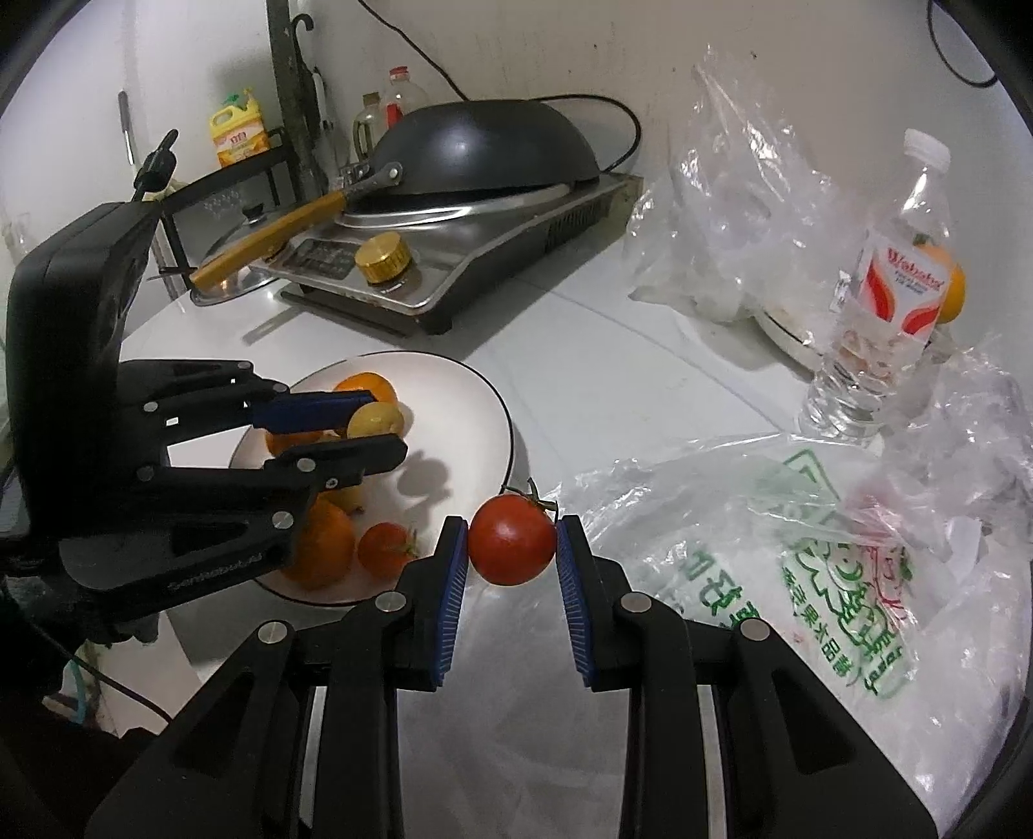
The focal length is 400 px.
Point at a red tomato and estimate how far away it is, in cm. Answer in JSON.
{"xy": [512, 539], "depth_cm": 11.3}
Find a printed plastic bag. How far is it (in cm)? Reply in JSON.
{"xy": [807, 568], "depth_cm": 16.3}
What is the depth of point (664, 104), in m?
0.387
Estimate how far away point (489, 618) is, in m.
0.165
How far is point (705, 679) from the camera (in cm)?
6.2
